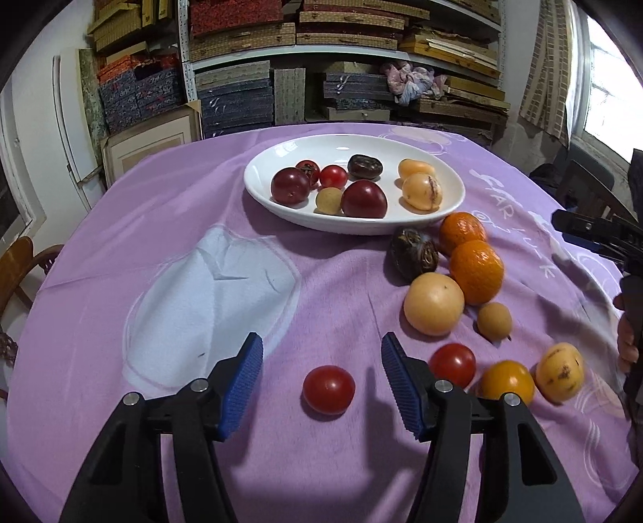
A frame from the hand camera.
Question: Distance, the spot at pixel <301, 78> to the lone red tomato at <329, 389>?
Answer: 140.8 cm.

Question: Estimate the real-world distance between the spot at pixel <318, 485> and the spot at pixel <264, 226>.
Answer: 22.0 cm.

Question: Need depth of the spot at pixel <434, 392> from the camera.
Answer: 6.7 cm.

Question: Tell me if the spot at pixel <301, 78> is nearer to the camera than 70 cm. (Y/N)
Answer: N.

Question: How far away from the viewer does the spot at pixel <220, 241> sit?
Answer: 20.8 cm.

